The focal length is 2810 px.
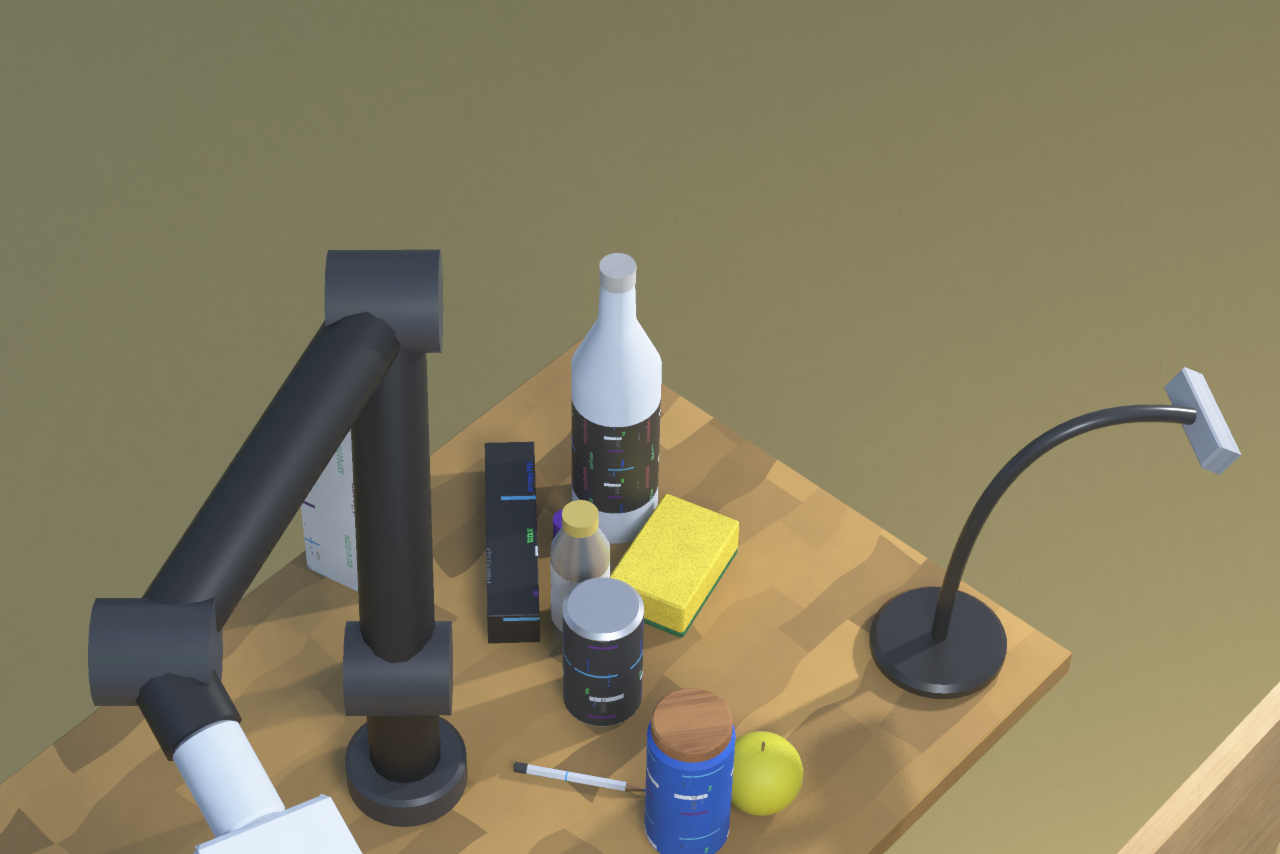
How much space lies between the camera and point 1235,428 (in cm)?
355.3

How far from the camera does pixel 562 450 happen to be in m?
2.55

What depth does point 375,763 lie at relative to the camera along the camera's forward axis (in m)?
2.25

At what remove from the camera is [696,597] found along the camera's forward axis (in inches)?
94.22

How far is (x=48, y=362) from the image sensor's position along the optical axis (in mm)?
3601

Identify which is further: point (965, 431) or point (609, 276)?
point (965, 431)

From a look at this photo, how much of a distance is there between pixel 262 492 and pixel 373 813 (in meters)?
0.41

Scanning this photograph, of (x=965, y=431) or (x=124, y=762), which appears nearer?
(x=124, y=762)

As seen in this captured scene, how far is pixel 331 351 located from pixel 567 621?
377 mm

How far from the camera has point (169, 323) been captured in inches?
143.78

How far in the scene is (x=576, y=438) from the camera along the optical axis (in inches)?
94.51

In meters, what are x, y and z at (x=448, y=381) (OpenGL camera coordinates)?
(-0.244, 0.058, -3.588)

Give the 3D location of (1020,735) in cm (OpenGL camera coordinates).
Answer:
(43.5, -35.3, -322.0)

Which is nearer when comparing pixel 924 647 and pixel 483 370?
pixel 924 647

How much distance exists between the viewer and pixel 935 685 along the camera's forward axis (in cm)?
234.7

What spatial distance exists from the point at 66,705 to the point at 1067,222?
149.1 centimetres

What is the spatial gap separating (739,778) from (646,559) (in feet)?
0.81
